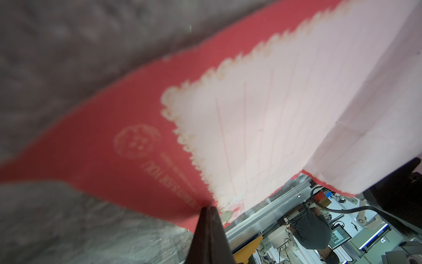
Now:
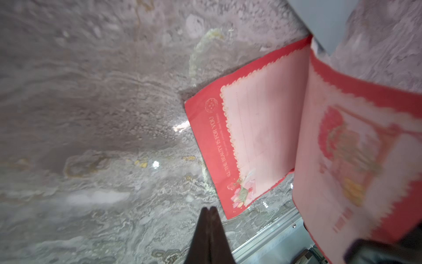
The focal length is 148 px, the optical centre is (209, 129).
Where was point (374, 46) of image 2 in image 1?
out of view
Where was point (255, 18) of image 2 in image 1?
out of view
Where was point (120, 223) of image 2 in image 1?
out of view
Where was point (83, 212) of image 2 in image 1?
out of view
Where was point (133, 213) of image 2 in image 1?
out of view
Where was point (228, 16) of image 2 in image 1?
out of view
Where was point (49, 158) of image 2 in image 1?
out of view
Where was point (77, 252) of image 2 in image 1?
out of view
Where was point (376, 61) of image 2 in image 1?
out of view
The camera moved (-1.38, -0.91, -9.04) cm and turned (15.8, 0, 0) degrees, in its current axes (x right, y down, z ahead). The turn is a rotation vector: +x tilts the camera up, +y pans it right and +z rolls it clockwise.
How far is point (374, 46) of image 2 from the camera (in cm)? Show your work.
Match in image 1: out of view, so can't triangulate
Depth by eye ≈ 17.0 cm
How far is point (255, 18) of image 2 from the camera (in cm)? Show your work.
Match in image 1: out of view, so can't triangulate
Depth by eye ≈ 9.2 cm
